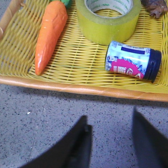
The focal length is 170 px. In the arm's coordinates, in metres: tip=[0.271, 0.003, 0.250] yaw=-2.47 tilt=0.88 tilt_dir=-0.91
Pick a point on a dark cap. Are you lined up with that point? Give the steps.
Dark cap: at (153, 65)
Spot straight below the gripper: (111, 153)
Gap right in the picture ≈ 0.060 m
Gap up in the picture ≈ 0.107 m
Picture right, in the arm's axes = (cos(yaw), sin(yaw)) = (cos(-2.47), sin(-2.47)) = (-0.783, -0.622)
Picture up, in the arm's axes = (-sin(yaw), cos(yaw)) = (0.622, -0.783)
Move = gap right × picture right + gap up × picture up = 0.060 × (-0.783, -0.622) + 0.107 × (0.622, -0.783) = (0.020, -0.121) m
Target = tip + move = (0.271, 0.003) + (0.020, -0.121) = (0.291, -0.118) m
Distance to move = √(0.020² + (-0.121)²) = 0.123 m
Lined up (within 0.02 m)? 0.123 ≥ 0.02, so no
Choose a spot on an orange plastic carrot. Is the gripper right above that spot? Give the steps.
Orange plastic carrot: at (50, 33)
Spot straight below the gripper: (111, 153)
Gap right in the picture ≈ -0.097 m
Gap up in the picture ≈ 0.180 m
Picture right, in the arm's axes = (cos(yaw), sin(yaw)) = (cos(-2.47), sin(-2.47)) = (-0.783, -0.622)
Picture up, in the arm's axes = (-sin(yaw), cos(yaw)) = (0.622, -0.783)
Move = gap right × picture right + gap up × picture up = -0.097 × (-0.783, -0.622) + 0.180 × (0.622, -0.783) = (0.188, -0.081) m
Target = tip + move = (0.271, 0.003) + (0.188, -0.081) = (0.459, -0.078) m
Distance to move = √(0.188² + (-0.081)²) = 0.205 m
Lined up (within 0.02 m)? 0.205 ≥ 0.02, so no
